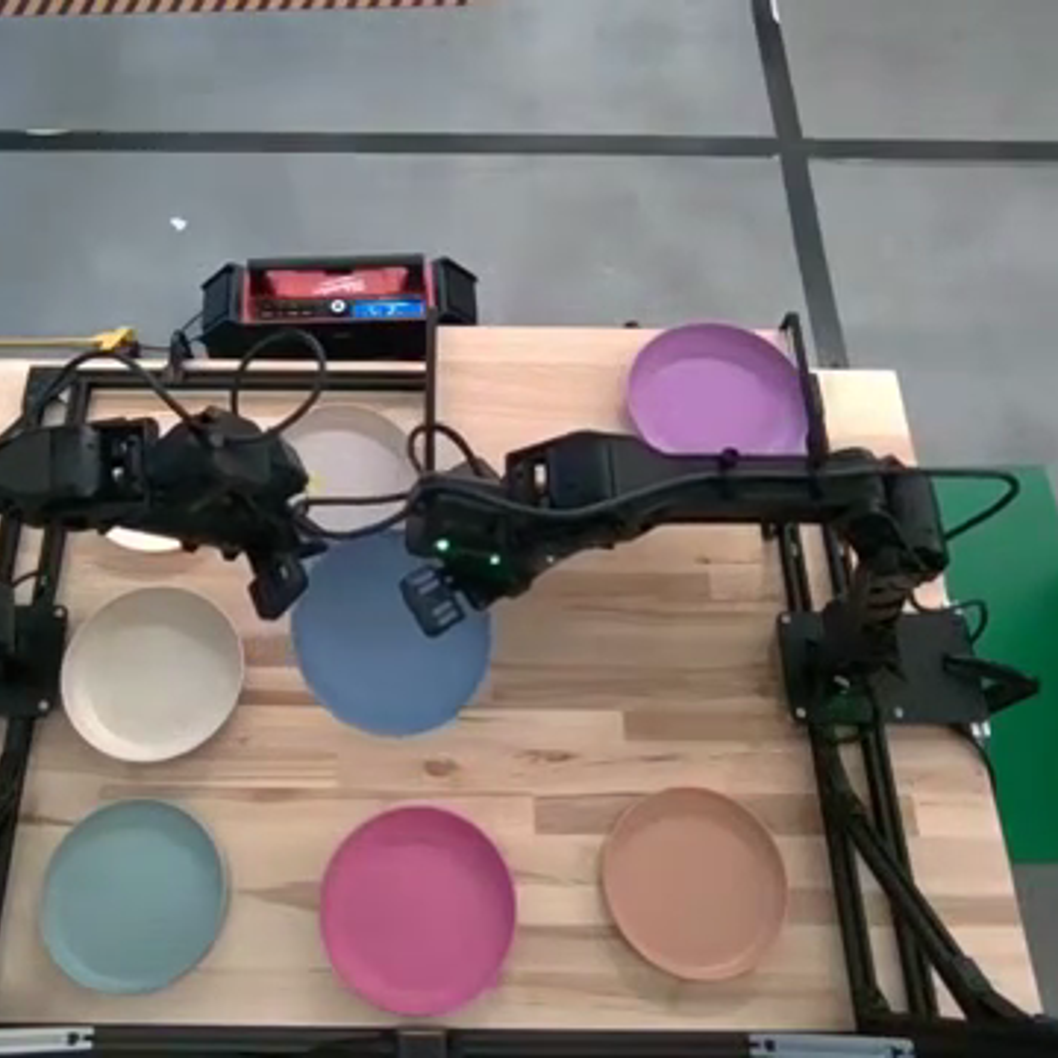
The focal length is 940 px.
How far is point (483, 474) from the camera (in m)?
0.795
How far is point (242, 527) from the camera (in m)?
0.788
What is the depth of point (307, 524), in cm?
87.8
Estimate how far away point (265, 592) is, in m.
0.771
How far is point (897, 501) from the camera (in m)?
0.691
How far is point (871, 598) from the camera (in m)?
0.791
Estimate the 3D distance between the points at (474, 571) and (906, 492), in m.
0.334
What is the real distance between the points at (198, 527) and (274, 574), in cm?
7.3
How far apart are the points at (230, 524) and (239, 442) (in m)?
0.099
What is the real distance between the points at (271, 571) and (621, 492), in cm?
29.6
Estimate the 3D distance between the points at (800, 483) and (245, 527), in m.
0.433
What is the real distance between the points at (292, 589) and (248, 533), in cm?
6.9
